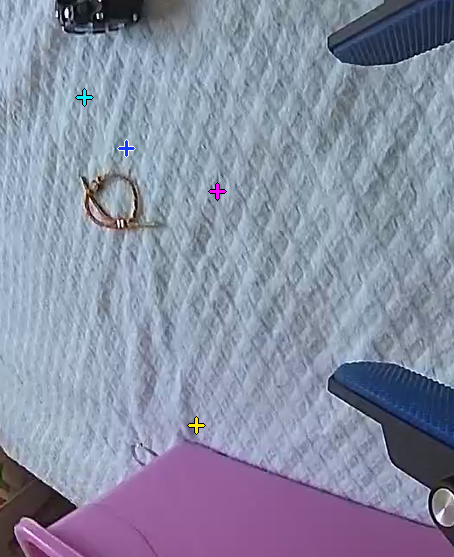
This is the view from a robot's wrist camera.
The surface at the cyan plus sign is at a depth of 39.6 centimetres.
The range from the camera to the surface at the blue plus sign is 39.1 centimetres.
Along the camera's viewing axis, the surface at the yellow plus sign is 48.5 centimetres out.
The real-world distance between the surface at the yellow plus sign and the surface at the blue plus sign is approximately 25.9 centimetres.
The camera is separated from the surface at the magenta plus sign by 35.6 centimetres.
